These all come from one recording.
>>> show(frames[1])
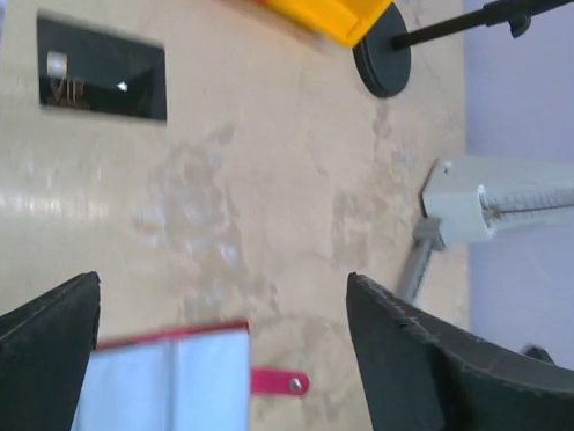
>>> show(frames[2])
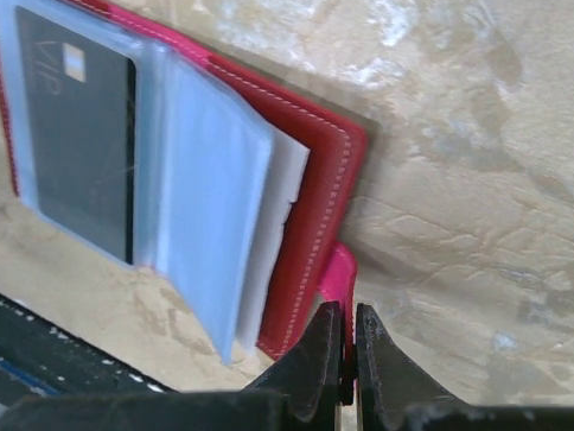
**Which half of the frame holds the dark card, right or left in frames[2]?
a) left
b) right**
a)

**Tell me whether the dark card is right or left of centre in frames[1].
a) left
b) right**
a)

